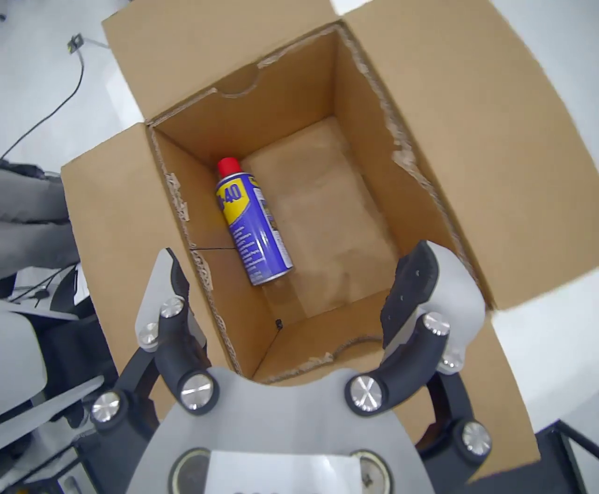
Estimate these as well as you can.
How far into the scene is the can at column 252, row 229, counting from the camera in millimeters?

309 millimetres

Checking: how far is the point at column 165, row 316 from my camera right now in millimeters?

79 millimetres

Of the two, the point at column 195, row 37 and the box at column 421, row 117, which one is farther back?

The point at column 195, row 37

Where along the depth axis is the point at column 327, row 97, counting from the camera in millimeters?

312 millimetres

Depth of the point at column 393, row 380 from the viewer in millimeters?

59 millimetres

